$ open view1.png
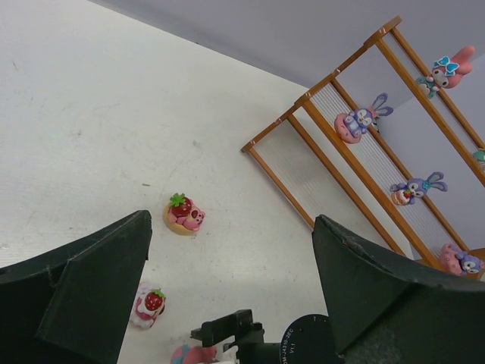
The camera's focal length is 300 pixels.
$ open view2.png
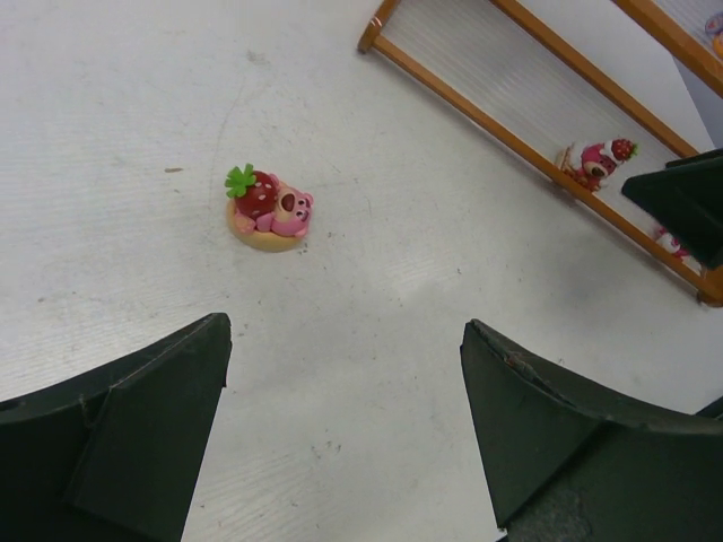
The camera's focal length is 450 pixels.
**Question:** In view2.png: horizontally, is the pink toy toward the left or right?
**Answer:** Right

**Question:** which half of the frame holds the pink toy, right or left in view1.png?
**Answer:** Left

